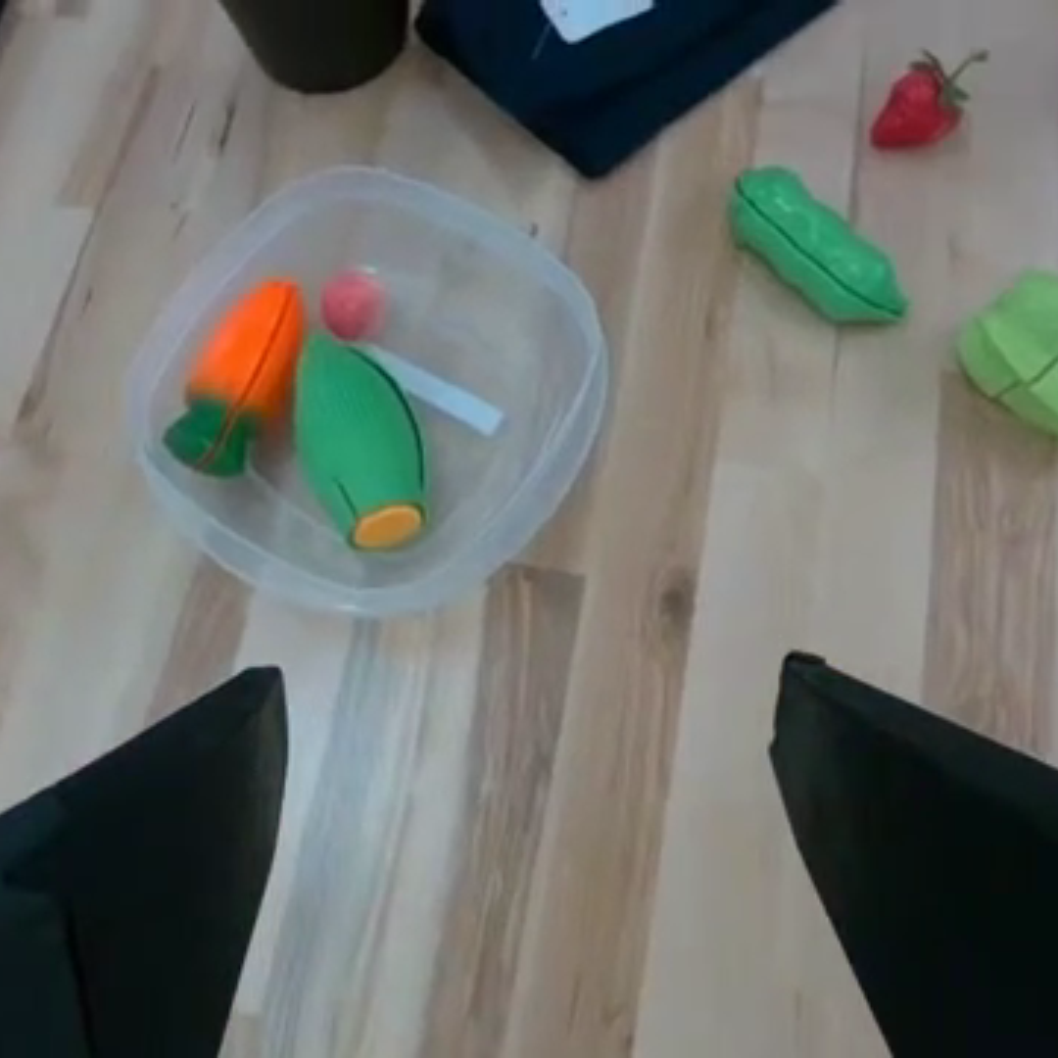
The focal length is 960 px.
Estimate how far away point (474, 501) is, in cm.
39.5
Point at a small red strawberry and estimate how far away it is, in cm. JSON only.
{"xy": [918, 116], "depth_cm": 41.8}
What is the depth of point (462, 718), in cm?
37.1
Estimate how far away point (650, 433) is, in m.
0.402
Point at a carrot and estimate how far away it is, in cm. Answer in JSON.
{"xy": [239, 383], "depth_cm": 38.0}
